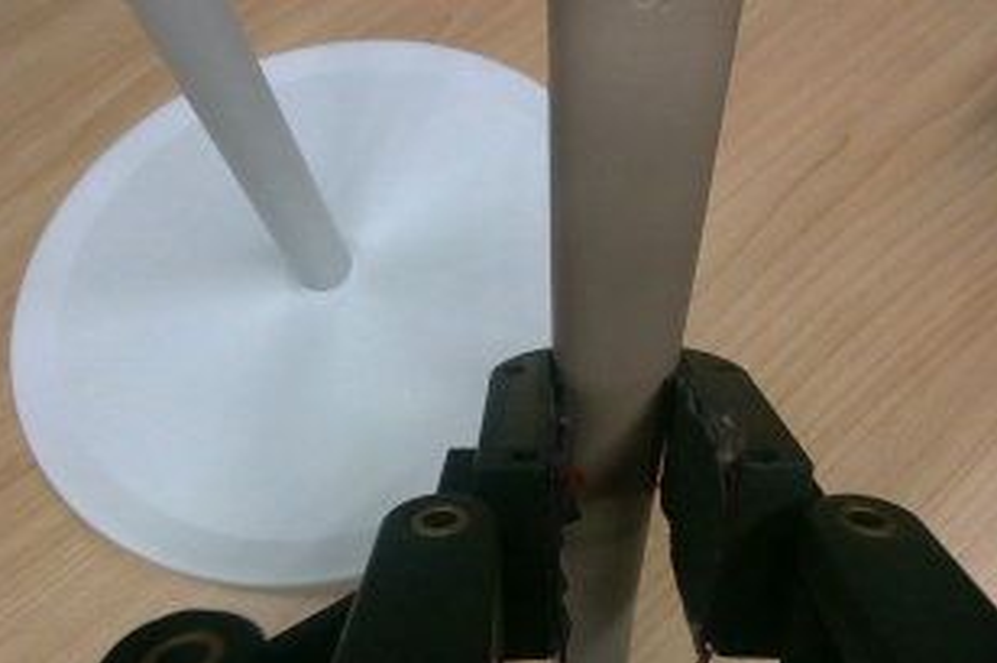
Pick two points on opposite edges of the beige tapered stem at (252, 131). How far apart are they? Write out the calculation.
Real size: about 1.8 cm
Opposite edges: (222, 150), (280, 115)
Size in the image = sqrt((280 - 222)^2 + (150 - 115)^2) = 68 px
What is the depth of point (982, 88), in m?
0.262
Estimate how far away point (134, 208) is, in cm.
24.9
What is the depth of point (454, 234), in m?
0.236
